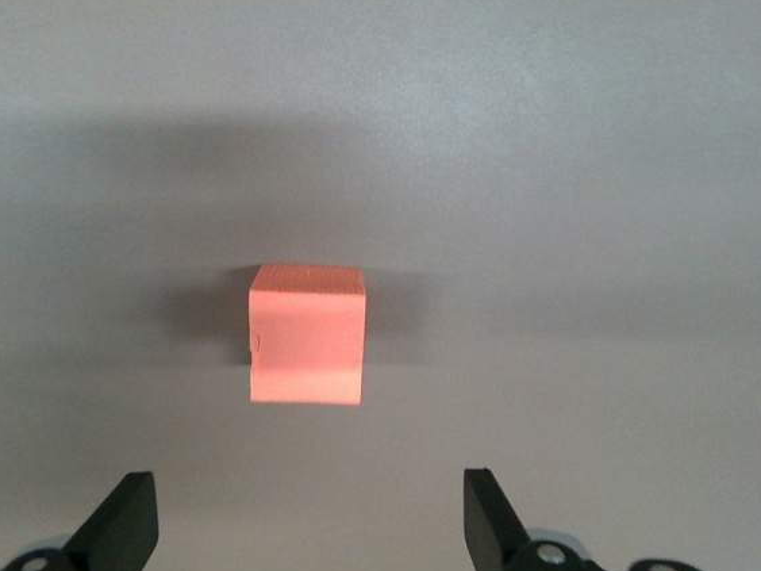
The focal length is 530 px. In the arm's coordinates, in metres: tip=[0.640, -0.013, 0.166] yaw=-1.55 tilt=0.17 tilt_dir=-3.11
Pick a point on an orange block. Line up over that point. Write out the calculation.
Orange block: at (304, 334)
Spot straight below the gripper: (321, 340)
Gap right in the picture ≈ -0.009 m
Gap up in the picture ≈ 0.003 m
Picture right, in the arm's axes = (cos(yaw), sin(yaw)) = (cos(-1.55), sin(-1.55)) = (0.021, -1.000)
Picture up, in the arm's axes = (-sin(yaw), cos(yaw)) = (1.000, 0.021)
Move = gap right · picture right + gap up · picture up = -0.009 · (0.021, -1.000) + 0.003 · (1.000, 0.021) = (0.003, 0.009) m
Goal = tip + move = (0.640, -0.013) + (0.003, 0.009) = (0.643, -0.004) m
Distance to move = √(0.003² + 0.009²) = 0.009 m
Already lined up (within 0.02 m)? 0.009 < 0.02, so yes
